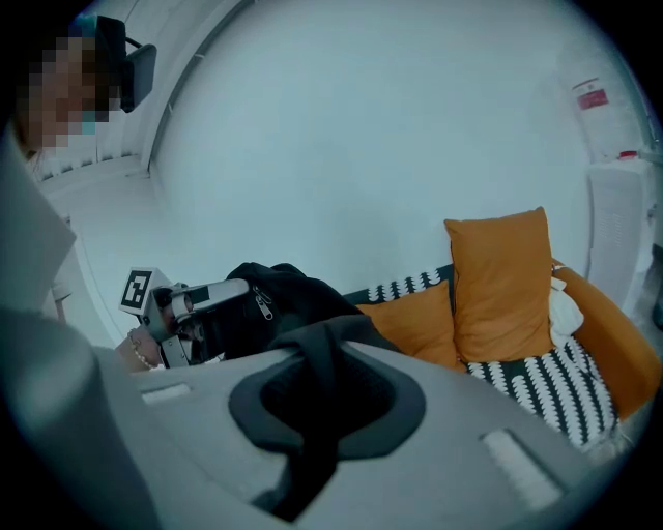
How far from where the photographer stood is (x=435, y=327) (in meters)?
0.477

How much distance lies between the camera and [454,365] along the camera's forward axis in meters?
0.416

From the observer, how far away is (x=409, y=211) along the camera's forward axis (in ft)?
1.814

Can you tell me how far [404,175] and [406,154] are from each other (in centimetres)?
7.8

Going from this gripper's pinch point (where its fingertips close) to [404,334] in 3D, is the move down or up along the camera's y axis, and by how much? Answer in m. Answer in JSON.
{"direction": "down", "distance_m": 0.205}

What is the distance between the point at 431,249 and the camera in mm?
576

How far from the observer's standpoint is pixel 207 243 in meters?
1.134

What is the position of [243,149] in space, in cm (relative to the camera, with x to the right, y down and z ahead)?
(-47.9, -62.3, 68.0)

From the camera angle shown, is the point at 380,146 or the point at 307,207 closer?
the point at 380,146

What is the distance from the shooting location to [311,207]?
690 millimetres

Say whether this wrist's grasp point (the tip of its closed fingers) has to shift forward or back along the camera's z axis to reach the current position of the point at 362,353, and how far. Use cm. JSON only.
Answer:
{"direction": "back", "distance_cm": 2.4}

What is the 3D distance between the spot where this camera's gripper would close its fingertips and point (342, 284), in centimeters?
69.9

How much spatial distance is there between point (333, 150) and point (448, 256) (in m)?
0.638

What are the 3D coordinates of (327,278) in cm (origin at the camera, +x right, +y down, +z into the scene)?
(-2.0, 8.3, 82.0)

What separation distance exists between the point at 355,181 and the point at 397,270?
0.418 m

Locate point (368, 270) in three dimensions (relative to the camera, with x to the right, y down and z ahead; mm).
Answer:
(171, 34, 719)

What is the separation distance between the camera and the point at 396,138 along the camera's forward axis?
46.0 cm

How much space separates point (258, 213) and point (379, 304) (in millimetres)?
786

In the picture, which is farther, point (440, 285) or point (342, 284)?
point (342, 284)

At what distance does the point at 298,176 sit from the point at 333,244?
35.3cm

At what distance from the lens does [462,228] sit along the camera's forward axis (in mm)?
442

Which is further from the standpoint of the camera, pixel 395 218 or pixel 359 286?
pixel 359 286

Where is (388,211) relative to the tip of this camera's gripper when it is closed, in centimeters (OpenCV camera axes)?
(23.3, -25.7, 47.6)

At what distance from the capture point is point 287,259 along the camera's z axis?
0.865 meters

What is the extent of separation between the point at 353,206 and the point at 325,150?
0.866 ft
